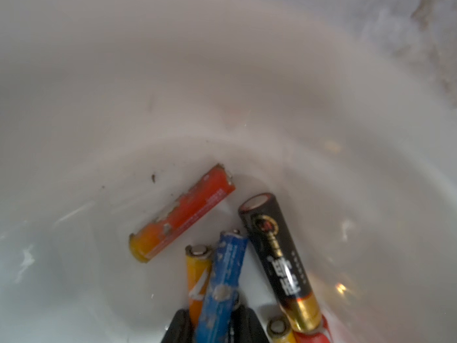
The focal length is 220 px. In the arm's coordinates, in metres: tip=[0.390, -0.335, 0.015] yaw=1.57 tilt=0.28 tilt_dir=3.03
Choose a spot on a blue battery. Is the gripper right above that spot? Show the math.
Blue battery: at (211, 328)
Spot straight below the gripper: (216, 320)
Offset right in the picture ~ -0.002 m
Offset up in the picture ~ 0.010 m (as if seen from straight overhead; perspective puts the point's pixel below the landing spot)
Picture right, in the arm's axes = (cos(yaw), sin(yaw)) = (cos(1.57), sin(1.57)) = (0.001, 1.000)
Picture up, in the arm's axes = (-sin(yaw), cos(yaw)) = (-1.000, 0.001)
Move = offset right * picture right + offset up * picture up = -0.002 * (0.001, 1.000) + 0.010 * (-1.000, 0.001) = (-0.010, -0.002) m
Goal = tip + move = (0.390, -0.335) + (-0.010, -0.002) = (0.380, -0.337) m
Length of the move = sqrt((-0.010)**2 + (-0.002)**2) = 0.010 m
Lined up (within 0.02 m)? 0.010 < 0.02, so yes
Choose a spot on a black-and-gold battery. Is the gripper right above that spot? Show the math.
Black-and-gold battery: at (260, 210)
Spot straight below the gripper: (216, 320)
Offset right in the picture ~ 0.015 m
Offset up in the picture ~ 0.047 m
Picture right, in the arm's axes = (cos(yaw), sin(yaw)) = (cos(1.57), sin(1.57)) = (0.001, 1.000)
Picture up, in the arm's axes = (-sin(yaw), cos(yaw)) = (-1.000, 0.001)
Move = offset right * picture right + offset up * picture up = 0.015 * (0.001, 1.000) + 0.047 * (-1.000, 0.001) = (-0.047, 0.015) m
Goal = tip + move = (0.390, -0.335) + (-0.047, 0.015) = (0.343, -0.320) m
Length of the move = sqrt((-0.047)**2 + 0.015**2) = 0.049 m
Lined up (within 0.02 m)? 0.049 >= 0.02, so no
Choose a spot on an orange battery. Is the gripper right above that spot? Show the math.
Orange battery: at (211, 189)
Spot straight below the gripper: (216, 320)
Offset right in the picture ~ -0.002 m
Offset up in the picture ~ 0.054 m
Picture right, in the arm's axes = (cos(yaw), sin(yaw)) = (cos(1.57), sin(1.57)) = (0.001, 1.000)
Picture up, in the arm's axes = (-sin(yaw), cos(yaw)) = (-1.000, 0.001)
Move = offset right * picture right + offset up * picture up = -0.002 * (0.001, 1.000) + 0.054 * (-1.000, 0.001) = (-0.054, -0.002) m
Goal = tip + move = (0.390, -0.335) + (-0.054, -0.002) = (0.336, -0.337) m
Length of the move = sqrt((-0.054)**2 + (-0.002)**2) = 0.054 m
Lined up (within 0.02 m)? 0.054 >= 0.02, so no
